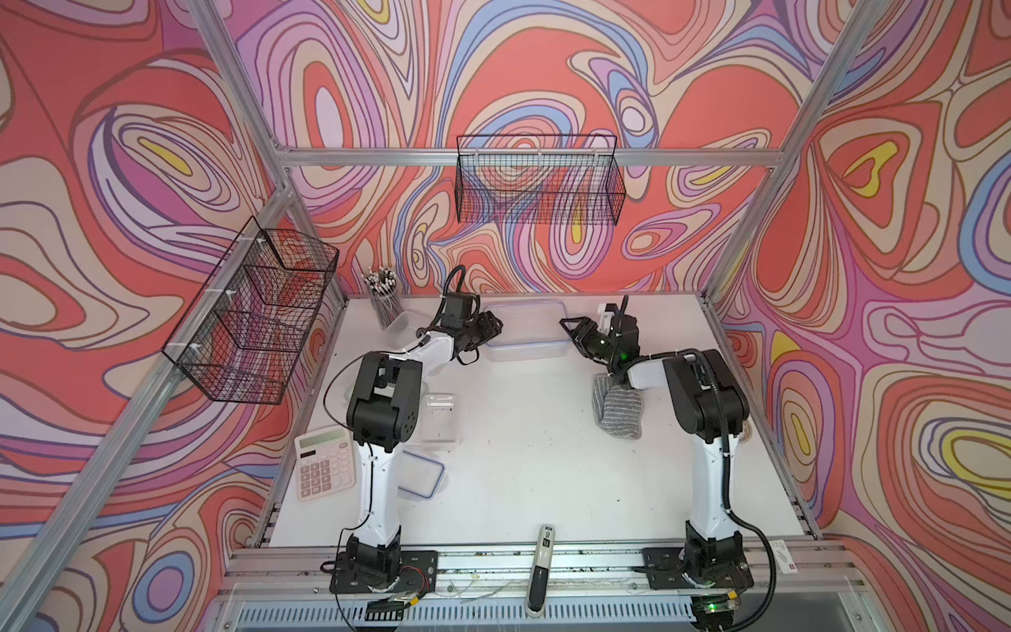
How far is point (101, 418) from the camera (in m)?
0.54
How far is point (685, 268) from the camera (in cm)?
120.0
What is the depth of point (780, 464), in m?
0.93
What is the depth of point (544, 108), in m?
0.86
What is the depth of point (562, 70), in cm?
80.2
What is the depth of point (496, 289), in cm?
124.9
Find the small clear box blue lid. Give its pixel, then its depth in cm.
(437, 427), 94.9 cm
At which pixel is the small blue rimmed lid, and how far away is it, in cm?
(417, 475), 87.2 cm
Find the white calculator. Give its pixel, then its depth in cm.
(323, 461), 86.3 cm
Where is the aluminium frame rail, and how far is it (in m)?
(285, 156), 0.894 m
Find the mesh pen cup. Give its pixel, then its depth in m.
(382, 282), 1.007 m
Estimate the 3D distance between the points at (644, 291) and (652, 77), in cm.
62.5
